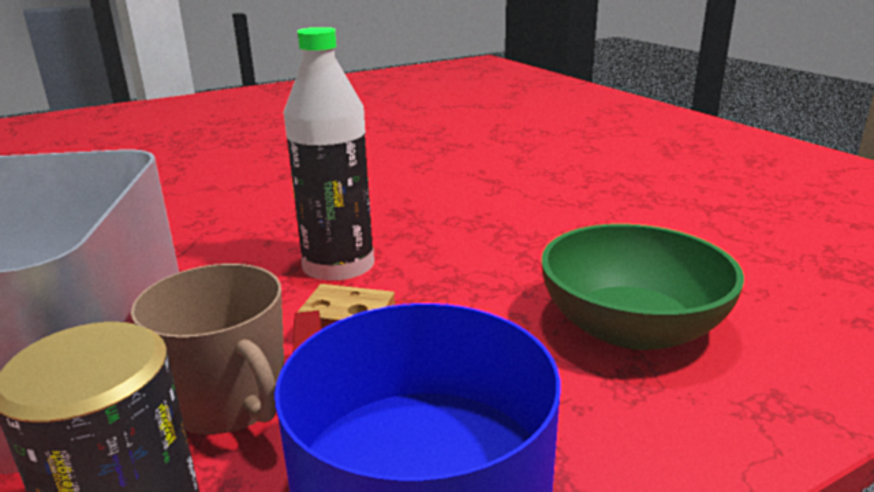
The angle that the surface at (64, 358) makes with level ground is 0 degrees.
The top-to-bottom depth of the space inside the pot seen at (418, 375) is 7cm.
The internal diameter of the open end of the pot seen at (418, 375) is 14cm.
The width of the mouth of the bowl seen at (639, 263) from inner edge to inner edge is 14cm.
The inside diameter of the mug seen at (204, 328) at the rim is 9cm.
